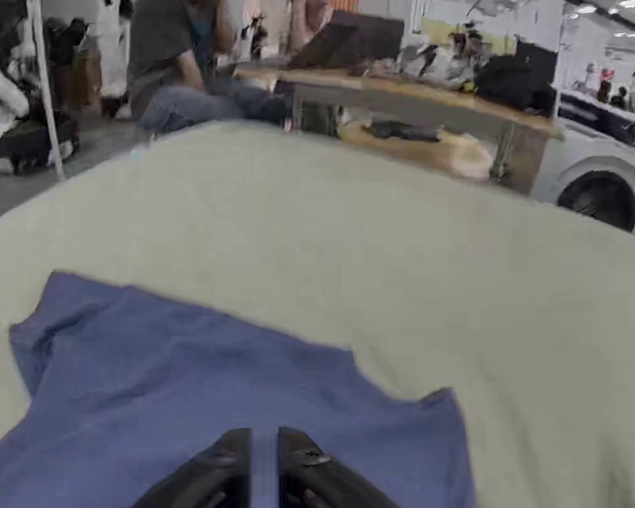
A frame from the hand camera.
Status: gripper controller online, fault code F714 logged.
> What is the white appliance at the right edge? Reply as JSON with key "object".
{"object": "washing machine"}
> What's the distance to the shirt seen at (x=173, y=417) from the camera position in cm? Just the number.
27.1
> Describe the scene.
A blue shirt lies on a large pale surface in front of a dark gripper. Behind it, a person sits near a cluttered wooden table, with a white front-loading machine to the right. The room looks like a busy workshop or lab.
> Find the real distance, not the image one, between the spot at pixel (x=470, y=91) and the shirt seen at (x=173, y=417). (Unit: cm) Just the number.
125.7
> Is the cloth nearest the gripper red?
No, the cloth nearest the gripper is blue.
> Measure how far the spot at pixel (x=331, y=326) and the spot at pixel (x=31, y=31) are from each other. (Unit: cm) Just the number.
291.3
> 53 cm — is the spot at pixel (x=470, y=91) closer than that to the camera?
No.
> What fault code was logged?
F714
